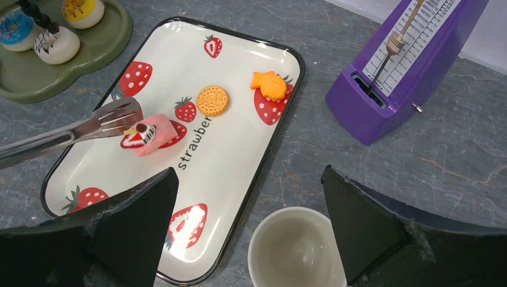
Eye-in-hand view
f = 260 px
(1) Is the claim 'the olive-green stand @ <34, 80> is not on the right side of the photo' correct?
Solution: yes
(2) If the olive-green stand @ <34, 80> were knocked straight sideways toward the farther of the photo's left and right edges, which edge would it head for, right or left?
Solution: right
